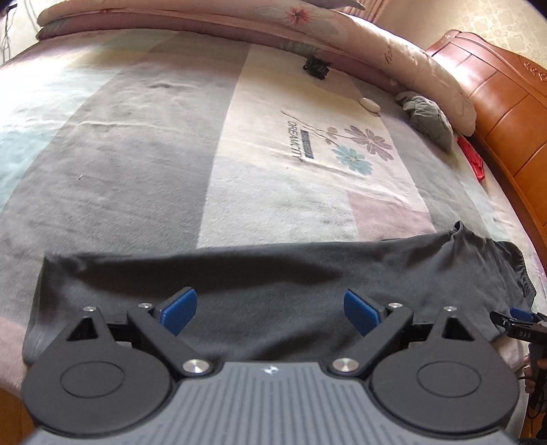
The range from the camera to pixel (114, 238) is 19.2 centimeters.
From where the picture was taken, pixel (283, 301) is about 19.9 centimeters away.
The estimated distance from pixel (150, 253) to pixel (400, 164) is 44.9 centimeters.
The camera's distance to pixel (132, 232) comes out to 20.0 centimeters.
Pixel (165, 30) lies at roughly 57.2 centimeters from the camera.
The camera is separated from pixel (400, 164) by 43.4 centimeters.
The estimated distance from pixel (114, 238) to pixel (165, 30) is 77.5 centimeters.
